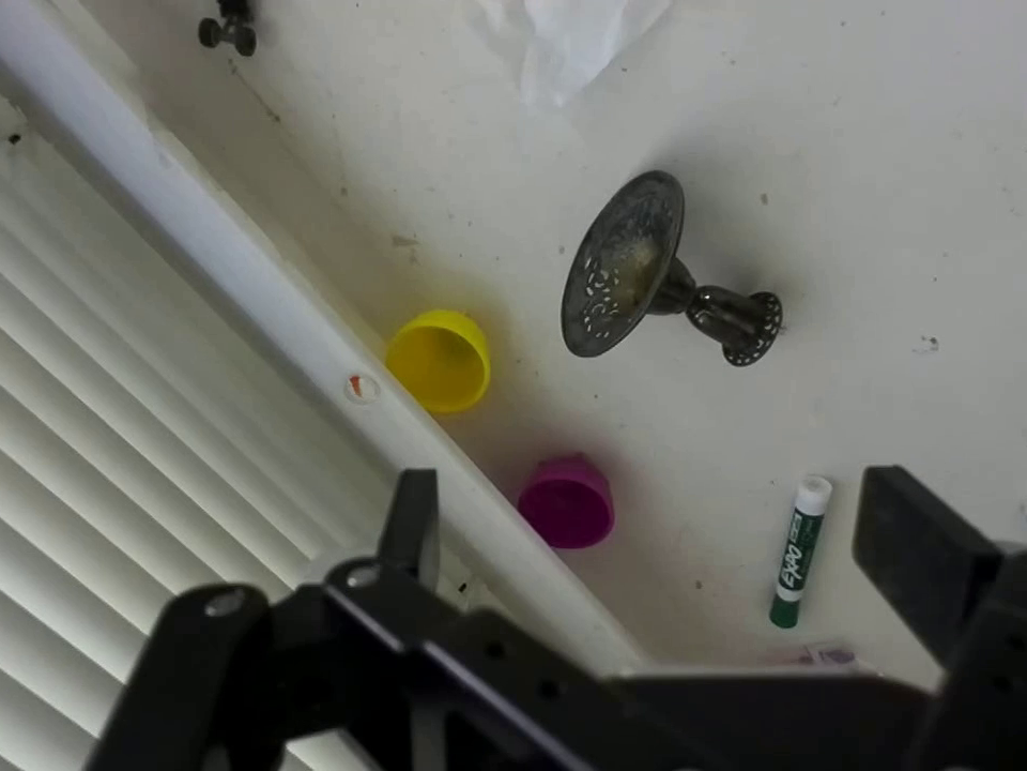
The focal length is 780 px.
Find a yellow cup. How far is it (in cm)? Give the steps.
Location: (440, 363)
Endpoints: (407, 323), (482, 397)
Span in pixels = √((482 - 407)² + (397 - 323)²) = 105 px
True span ≈ 6.1 cm
Depth = focal length · true span / span in pixels = 780 · 6.1 / 105 = 45.3 cm
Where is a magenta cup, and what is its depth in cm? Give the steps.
Location: (567, 502)
Endpoints: (536, 466), (604, 539)
Span in pixels = √((604 - 536)² + (539 - 466)²) = 100 px
True span ≈ 6.3 cm
Depth = focal length · true span / span in pixels = 780 · 6.3 / 100 = 49.1 cm
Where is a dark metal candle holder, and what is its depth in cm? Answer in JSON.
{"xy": [634, 274], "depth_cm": 38.0}
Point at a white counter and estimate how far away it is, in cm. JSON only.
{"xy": [885, 235], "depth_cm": 39.0}
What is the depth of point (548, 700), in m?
0.08
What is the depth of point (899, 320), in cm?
41.2
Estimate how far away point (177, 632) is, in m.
0.10
